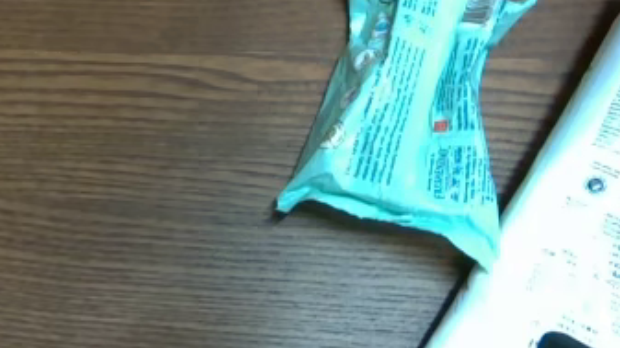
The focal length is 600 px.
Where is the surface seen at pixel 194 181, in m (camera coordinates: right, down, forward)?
(-0.049, 0.003, 0.247)

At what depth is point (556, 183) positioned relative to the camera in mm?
237

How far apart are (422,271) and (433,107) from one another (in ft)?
0.209

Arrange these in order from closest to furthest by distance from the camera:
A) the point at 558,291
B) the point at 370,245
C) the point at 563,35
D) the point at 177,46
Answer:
the point at 558,291
the point at 370,245
the point at 177,46
the point at 563,35

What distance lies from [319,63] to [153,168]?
88mm

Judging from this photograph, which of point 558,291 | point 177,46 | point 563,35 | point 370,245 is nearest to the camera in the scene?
point 558,291

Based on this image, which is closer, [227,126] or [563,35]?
[227,126]

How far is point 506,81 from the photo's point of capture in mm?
277

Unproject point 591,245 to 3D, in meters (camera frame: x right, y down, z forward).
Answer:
(0.095, 0.025, 0.227)

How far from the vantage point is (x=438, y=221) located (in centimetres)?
22.5

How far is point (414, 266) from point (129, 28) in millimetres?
163

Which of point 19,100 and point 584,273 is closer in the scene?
point 584,273

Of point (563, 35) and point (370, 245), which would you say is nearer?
point (370, 245)

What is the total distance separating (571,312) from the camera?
0.221 meters

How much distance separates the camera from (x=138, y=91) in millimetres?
258

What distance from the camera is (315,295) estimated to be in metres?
0.238

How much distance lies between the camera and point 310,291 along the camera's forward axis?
23.8 cm

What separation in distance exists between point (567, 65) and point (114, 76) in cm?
20.0

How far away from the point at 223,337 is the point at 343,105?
10.0 cm

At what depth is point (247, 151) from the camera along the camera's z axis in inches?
10.00

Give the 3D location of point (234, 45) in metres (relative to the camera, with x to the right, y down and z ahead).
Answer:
(-0.035, -0.059, 0.270)

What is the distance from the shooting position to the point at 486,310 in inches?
8.93
